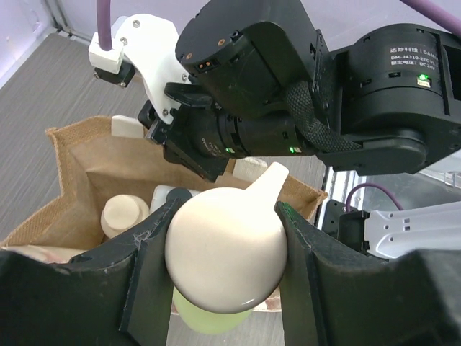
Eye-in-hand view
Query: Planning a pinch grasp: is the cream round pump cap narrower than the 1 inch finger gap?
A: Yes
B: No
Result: B: No
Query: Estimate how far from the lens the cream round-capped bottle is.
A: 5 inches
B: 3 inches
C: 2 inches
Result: A: 5 inches
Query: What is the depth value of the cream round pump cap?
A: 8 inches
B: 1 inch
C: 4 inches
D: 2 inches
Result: C: 4 inches
